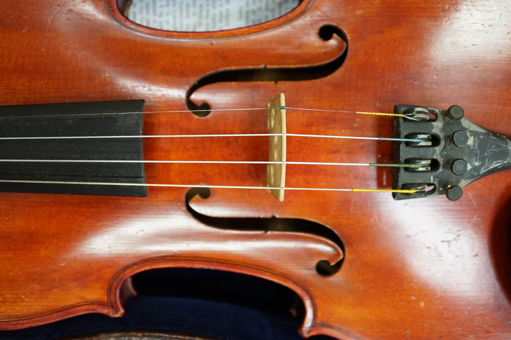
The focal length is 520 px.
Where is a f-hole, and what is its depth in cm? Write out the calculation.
Pixel: (272, 72)
Endpoints: (186, 98), (347, 48)
Apparent size = sqrt((347 - 186)**2 + (98 - 48)**2) = 169 px
True size ~ 7.3 cm
Depth = focal length * true size / apparent size = 520 * 7.3 / 169 = 22.5 cm
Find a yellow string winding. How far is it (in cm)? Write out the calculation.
Pixel: (380, 113)
Endpoints: (356, 112), (404, 115)
Apparent size = sqrt((404 - 356)**2 + (115 - 112)**2) = 48 px
True size ~ 1.9 cm
Depth = focal length * true size / apparent size = 520 * 1.9 / 48 = 20.6 cm
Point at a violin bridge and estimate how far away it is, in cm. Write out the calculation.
Pixel: (276, 147)
Endpoints: (277, 199), (280, 93)
Apparent size = sqrt((280 - 277)**2 + (199 - 93)**2) = 106 px
True size ~ 4.1 cm
Depth = focal length * true size / apparent size = 520 * 4.1 / 106 = 20.1 cm
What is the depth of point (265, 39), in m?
0.221
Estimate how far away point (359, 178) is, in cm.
21.8
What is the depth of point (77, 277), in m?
0.233
